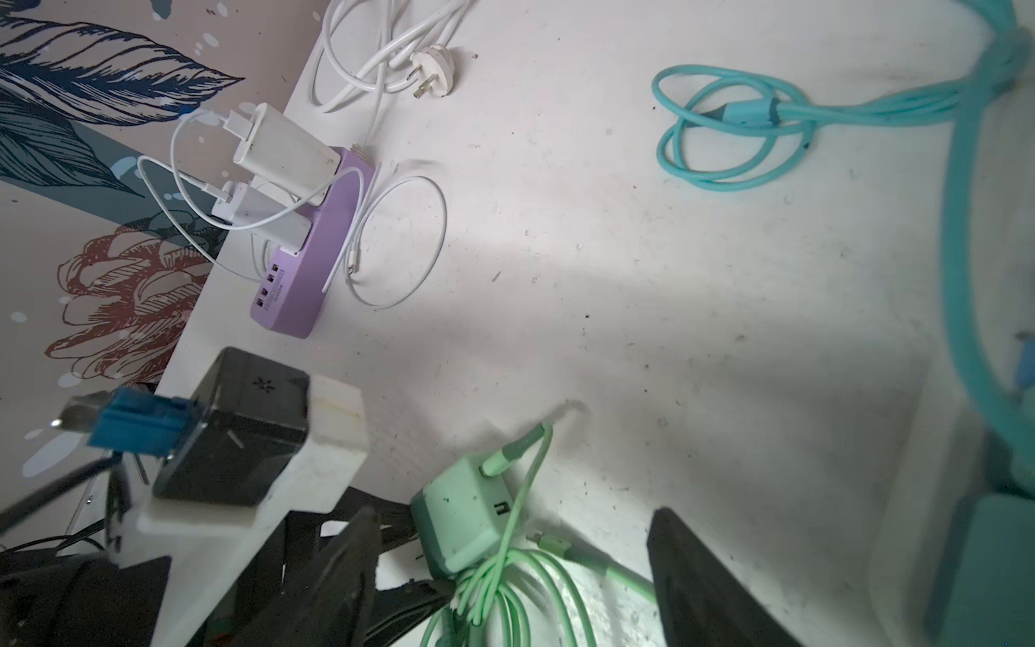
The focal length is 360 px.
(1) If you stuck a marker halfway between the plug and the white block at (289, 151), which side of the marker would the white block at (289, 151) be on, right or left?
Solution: left
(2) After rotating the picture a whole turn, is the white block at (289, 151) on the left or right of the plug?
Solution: left
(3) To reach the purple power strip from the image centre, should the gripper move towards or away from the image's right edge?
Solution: away from
